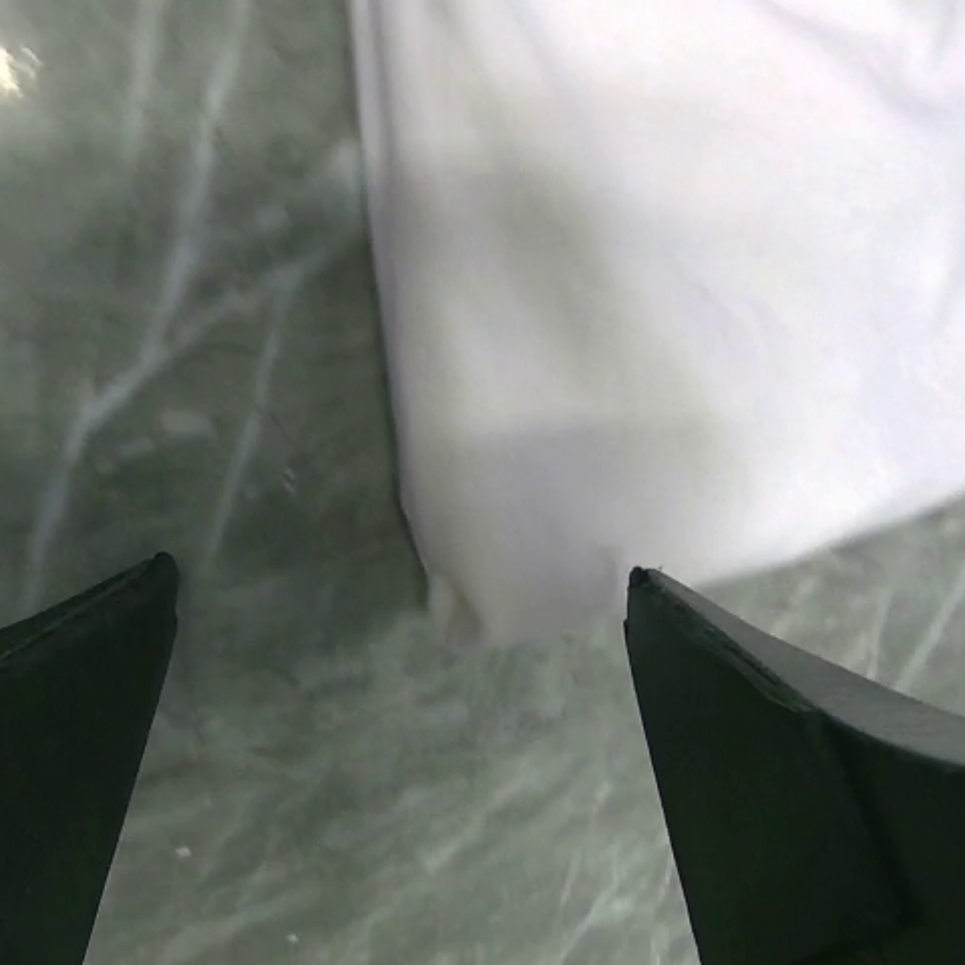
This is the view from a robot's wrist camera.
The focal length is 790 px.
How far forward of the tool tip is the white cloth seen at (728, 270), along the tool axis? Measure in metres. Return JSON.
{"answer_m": 0.064}
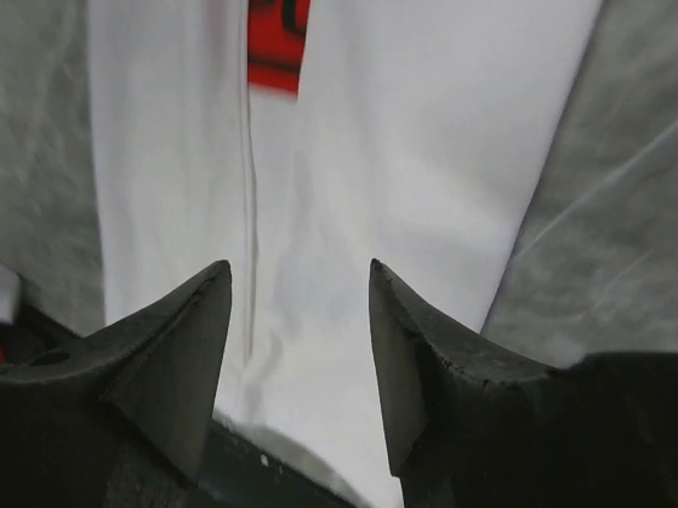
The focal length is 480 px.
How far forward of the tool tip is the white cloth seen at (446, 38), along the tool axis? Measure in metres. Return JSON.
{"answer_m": 0.101}
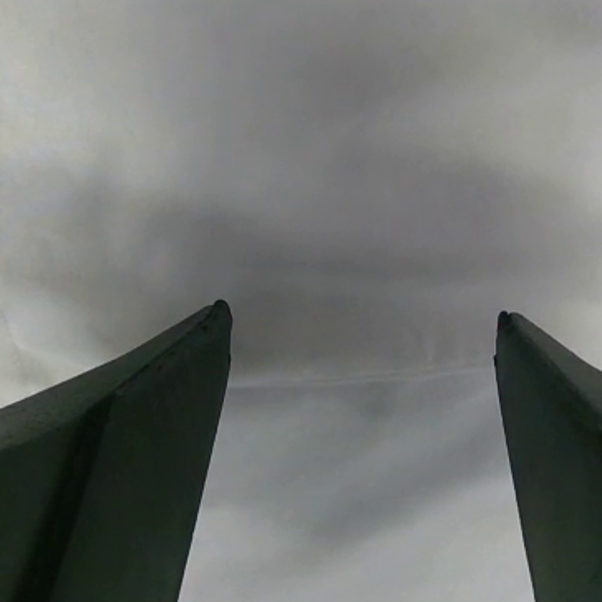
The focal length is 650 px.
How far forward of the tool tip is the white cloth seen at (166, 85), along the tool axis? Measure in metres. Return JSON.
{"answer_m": 0.036}
